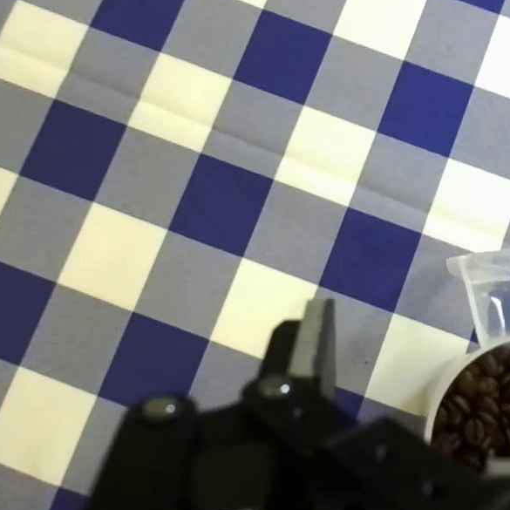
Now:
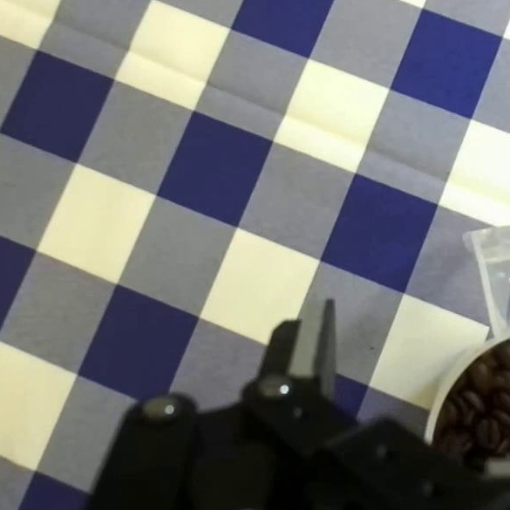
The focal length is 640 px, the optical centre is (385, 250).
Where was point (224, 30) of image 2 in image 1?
[227, 81]
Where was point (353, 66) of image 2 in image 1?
[343, 112]
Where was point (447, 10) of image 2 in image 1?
[425, 62]
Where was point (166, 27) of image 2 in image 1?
[174, 78]
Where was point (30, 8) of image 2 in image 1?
[47, 61]
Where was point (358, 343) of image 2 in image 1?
[354, 358]
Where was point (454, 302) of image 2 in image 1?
[437, 319]
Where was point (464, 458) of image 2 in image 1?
[453, 454]
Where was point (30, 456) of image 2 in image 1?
[53, 473]
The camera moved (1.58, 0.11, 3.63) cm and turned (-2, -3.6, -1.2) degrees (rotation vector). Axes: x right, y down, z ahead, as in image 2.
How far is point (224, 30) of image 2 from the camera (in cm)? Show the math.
Same point in image 1: (227, 81)
Lens distortion: small
Without the rotation = (227, 81) rotated by (2, 3.6, 1.2) degrees = (271, 56)
Shift in x = 271 − 224 = 47 px
Pixels from centre = 271 − 385 = -114 px
Depth = (focal length × move right − pixels from centre × move ahead) ÷ shift = (640 × 1.58 − (-114) × 3.63) ÷ 47 = (1011.2 − (-413.82)) ÷ 47 = 1425.02 ÷ 47 = 30.3 cm
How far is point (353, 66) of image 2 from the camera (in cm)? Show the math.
Same point in image 1: (343, 112)
Lens distortion: small
Without the rotation = (343, 112) rotated by (2, 3.6, 1.2) degrees = (386, 88)
Shift in x = 386 − 353 = 33 px
Pixels from centre = 386 − 385 = 1 px
Depth = (focal length × move right − pixels from centre × move ahead) ÷ shift = (640 × 1.58 − 1 × 3.63) ÷ 33 = (1011.2 − 3.63) ÷ 33 = 1007.57 ÷ 33 = 30.5 cm
